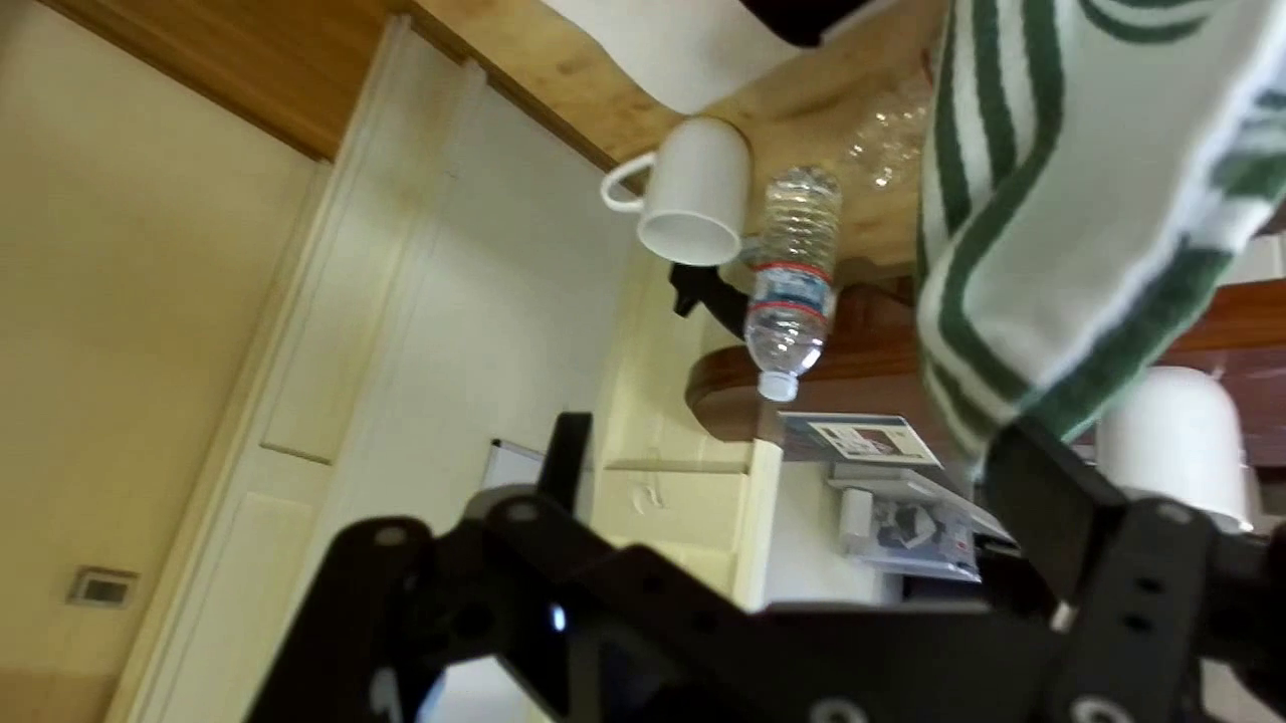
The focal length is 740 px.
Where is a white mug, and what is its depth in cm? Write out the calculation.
Position in the image: (695, 191)
Edges: (638, 238), (751, 161)
Size in pixels = sqrt((751 - 638)^2 + (238 - 161)^2) = 137 px
Actual size ≈ 11.0 cm
Depth = focal length * actual size / size in pixels = 740 * 11.0 / 137 = 59.4 cm
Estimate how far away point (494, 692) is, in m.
1.743
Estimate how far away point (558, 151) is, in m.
2.077
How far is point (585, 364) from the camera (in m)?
2.067
